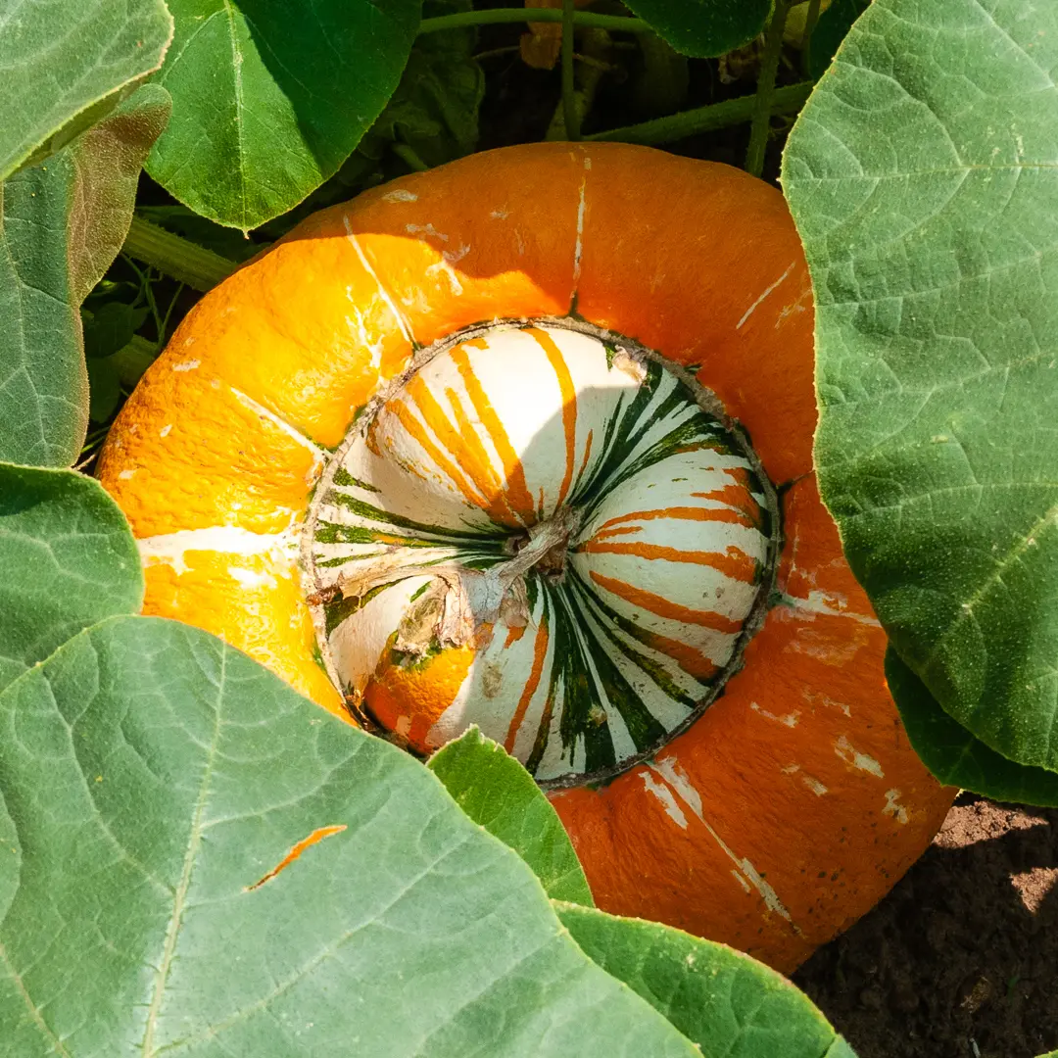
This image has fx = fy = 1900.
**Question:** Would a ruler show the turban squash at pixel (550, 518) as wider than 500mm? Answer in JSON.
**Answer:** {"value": false}

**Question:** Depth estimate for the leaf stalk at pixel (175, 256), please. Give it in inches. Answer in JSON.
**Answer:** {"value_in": 24.5}

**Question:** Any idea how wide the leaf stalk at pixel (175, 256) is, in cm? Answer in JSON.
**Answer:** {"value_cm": 1.3}

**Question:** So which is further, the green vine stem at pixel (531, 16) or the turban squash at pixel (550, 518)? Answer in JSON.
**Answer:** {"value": "green vine stem"}

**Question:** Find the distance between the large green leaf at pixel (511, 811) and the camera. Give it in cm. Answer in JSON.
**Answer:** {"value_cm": 48.0}

